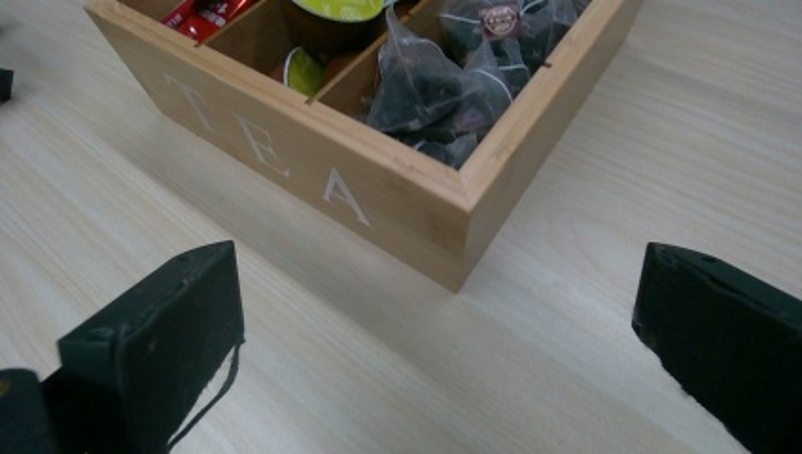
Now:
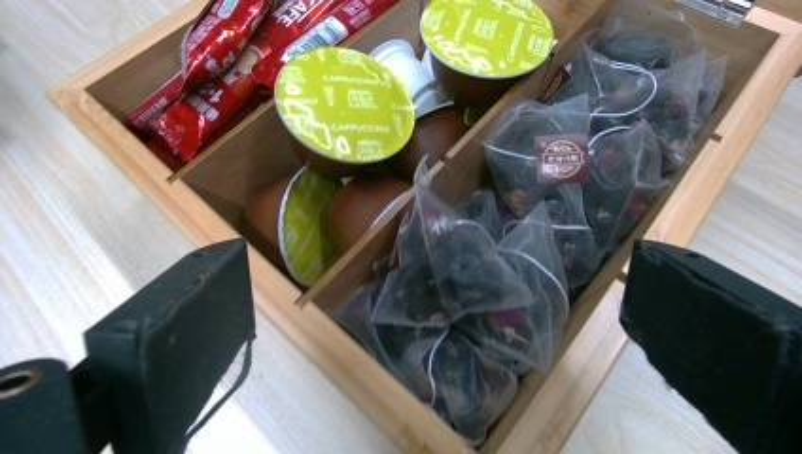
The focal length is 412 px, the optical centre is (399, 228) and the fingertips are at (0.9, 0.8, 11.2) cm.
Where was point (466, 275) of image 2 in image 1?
[433, 74]
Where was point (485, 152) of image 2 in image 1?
[440, 22]
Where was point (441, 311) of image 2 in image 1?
[417, 117]
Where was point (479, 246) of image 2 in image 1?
[441, 63]
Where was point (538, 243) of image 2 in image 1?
[486, 63]
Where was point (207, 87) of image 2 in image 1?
[214, 2]
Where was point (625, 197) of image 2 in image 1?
[548, 36]
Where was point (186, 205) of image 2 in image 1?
[212, 59]
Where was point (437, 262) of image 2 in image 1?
[410, 65]
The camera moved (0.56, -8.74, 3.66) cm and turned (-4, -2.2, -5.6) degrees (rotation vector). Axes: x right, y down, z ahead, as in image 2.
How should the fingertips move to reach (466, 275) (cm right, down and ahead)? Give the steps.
In image 1: (433, 74)
Lens distortion: small
Without the rotation = (433, 74) rotated by (4, 2.2, 5.6) degrees = (467, 45)
Parallax in y = 45 - 275 = -230 px
Pixels from centre = 45 - 228 = -183 px
Depth = (focal length × move down - pixels from centre × move ahead) / parallax = (412 × (-8.74) - (-183) × 3.66) / (-230) = (-3600.88 - (-669.78)) / (-230) = -2931.1 / (-230) = 12.7 cm
Right of the camera = (x - centre x) × depth / focal length = (466 - 399) × 12.7 / 412 = 2.1 cm
Down from the camera = (y - centre y) × depth / focal length = (275 - 228) × 12.7 / 412 = 1.4 cm
From the fingertips = (right, down, depth) - fingertips = (2.1, 1.4, 12.7) - (0.9, 0.8, 11.2) = (1.2, 0.6, 1.5) cm
Between the fingers? maybe
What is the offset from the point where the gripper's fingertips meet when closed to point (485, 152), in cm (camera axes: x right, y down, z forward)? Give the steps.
In image 1: (440, 22)
Lens distortion: small
Without the rotation = (440, 22) rotated by (4, 2.2, 5.6) degrees = (480, -10)
Parallax in y = -10 - 152 = -162 px
Pixels from centre = -10 - 228 = -238 px
Depth = (focal length × move down - pixels from centre × move ahead) / parallax = (412 × (-8.74) - (-238) × 3.66) / (-162) = (-3600.88 - (-871.08)) / (-162) = -2729.8 / (-162) = 16.9 cm
Right of the camera = (x - centre x) × depth / focal length = (485 - 399) × 16.9 / 412 = 3.5 cm
Down from the camera = (y - centre y) × depth / focal length = (152 - 228) × 16.9 / 412 = -3.1 cm
From the fingertips = (right, down, depth) - fingertips = (3.5, -3.1, 16.9) - (0.9, 0.8, 11.2) = (2.6, -3.9, 5.7) cm
Between the fingers? no
